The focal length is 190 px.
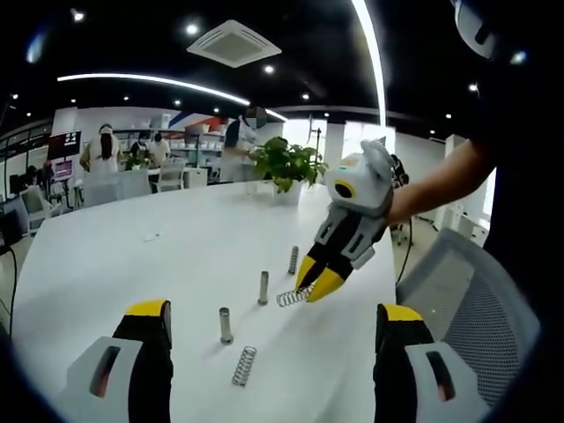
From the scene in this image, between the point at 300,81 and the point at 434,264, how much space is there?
4.417 m

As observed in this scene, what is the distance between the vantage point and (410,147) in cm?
384.2

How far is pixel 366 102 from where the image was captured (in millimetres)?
3609

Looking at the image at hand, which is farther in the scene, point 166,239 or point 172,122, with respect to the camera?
point 172,122

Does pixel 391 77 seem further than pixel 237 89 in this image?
No

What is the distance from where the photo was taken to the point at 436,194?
0.209 meters

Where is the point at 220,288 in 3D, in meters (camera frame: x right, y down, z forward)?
(-0.099, 0.120, 0.292)

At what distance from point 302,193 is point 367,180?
1131 millimetres

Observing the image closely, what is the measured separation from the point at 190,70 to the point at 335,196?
14.623ft

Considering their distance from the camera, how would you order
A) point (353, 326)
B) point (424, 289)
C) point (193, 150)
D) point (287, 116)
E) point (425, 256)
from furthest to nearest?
point (287, 116) > point (193, 150) > point (425, 256) > point (424, 289) > point (353, 326)

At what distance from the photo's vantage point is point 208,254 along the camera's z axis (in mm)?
398

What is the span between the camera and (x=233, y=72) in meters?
3.055

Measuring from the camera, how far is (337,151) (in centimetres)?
498.6

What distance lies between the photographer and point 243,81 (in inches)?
137.02

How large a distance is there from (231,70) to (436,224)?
6.127 meters

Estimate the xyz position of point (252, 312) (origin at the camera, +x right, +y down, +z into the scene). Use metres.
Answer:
(-0.039, 0.139, 0.250)

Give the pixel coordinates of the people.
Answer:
[106, 144]

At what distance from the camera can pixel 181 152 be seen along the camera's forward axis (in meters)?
4.321
